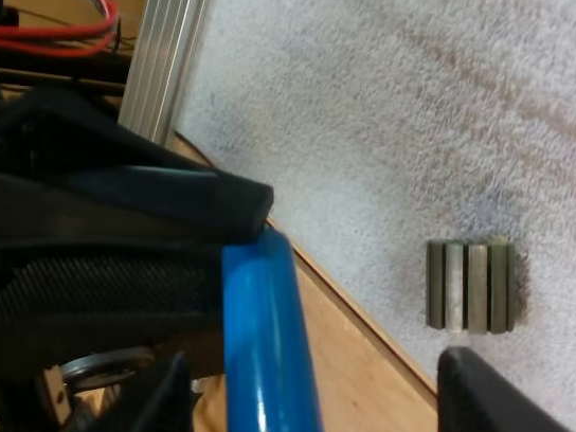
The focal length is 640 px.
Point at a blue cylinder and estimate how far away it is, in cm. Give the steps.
Location: (265, 355)
Edges: (223, 345), (307, 340)
Size in the image = √((307 - 223)² + (345 - 340)²) = 84 px
Physical size ≈ 1.8 cm
Distance from the camera = focal length × physical size / size in the image = 640 × 1.8 / 84 = 13.7 cm
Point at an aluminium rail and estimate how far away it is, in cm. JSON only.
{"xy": [175, 42], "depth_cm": 54.8}
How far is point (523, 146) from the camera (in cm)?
30.6
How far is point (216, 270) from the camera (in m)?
0.177
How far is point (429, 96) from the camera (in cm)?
35.0
